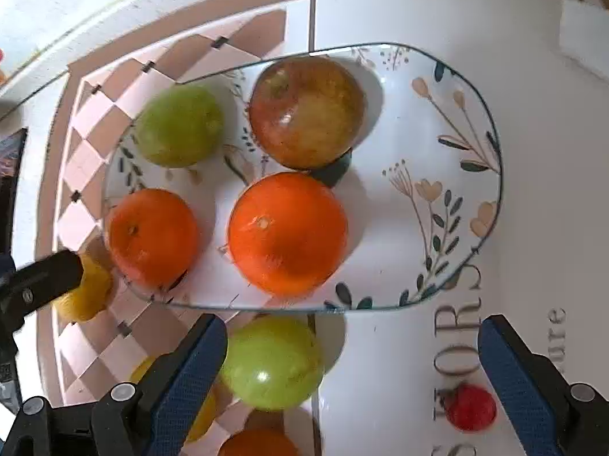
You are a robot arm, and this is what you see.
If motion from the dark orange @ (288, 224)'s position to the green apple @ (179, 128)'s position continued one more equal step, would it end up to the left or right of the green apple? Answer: Left
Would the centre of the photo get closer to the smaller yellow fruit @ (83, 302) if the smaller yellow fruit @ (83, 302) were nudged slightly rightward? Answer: Yes
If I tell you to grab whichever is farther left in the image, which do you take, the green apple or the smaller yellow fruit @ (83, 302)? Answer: The smaller yellow fruit
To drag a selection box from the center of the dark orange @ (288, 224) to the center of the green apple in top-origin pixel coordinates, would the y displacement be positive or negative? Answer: Negative
